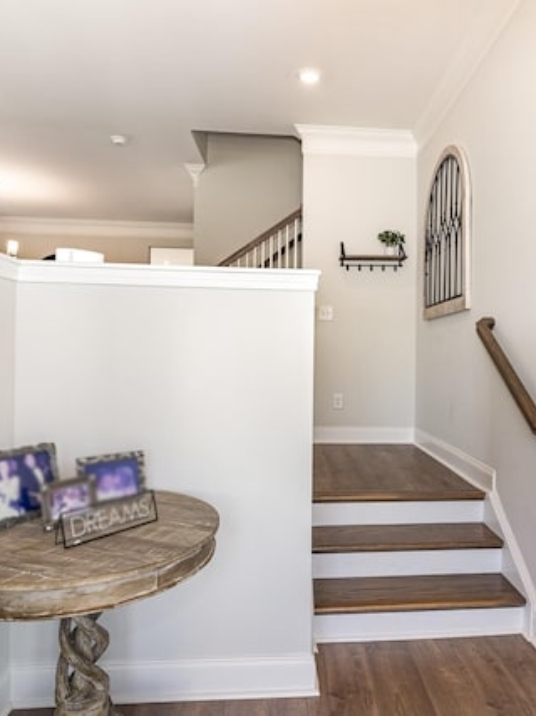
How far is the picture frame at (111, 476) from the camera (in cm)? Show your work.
Edge pixels: (77, 474), (145, 464)
Physical size ~ 17.3 cm
Size in pixels = sqrt((145 - 77)**2 + (474 - 464)**2) = 69 px
Focal length ~ 530 px
Depth = focal length * physical size / size in pixels = 530 * 17.3 / 69 = 132.9 cm
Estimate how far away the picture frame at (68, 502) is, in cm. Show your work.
Edge pixels: (41, 512), (91, 481)
Physical size ~ 12.9 cm
Size in pixels = sqrt((91 - 41)**2 + (512 - 481)**2) = 59 px
Depth = focal length * physical size / size in pixels = 530 * 12.9 / 59 = 115.9 cm
